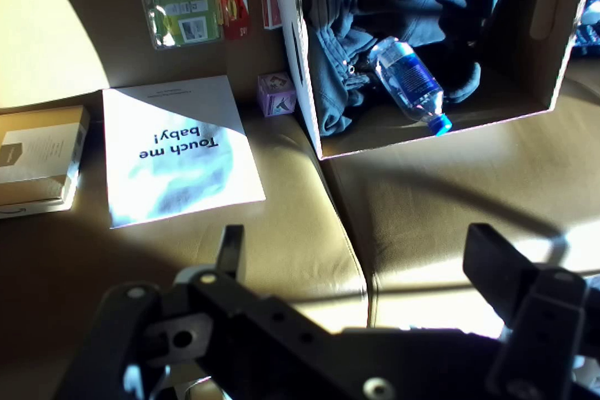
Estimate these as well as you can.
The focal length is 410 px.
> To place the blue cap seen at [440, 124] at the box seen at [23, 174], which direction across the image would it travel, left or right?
Left.
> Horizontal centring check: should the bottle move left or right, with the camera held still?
Left.
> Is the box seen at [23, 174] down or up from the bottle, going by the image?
Down.
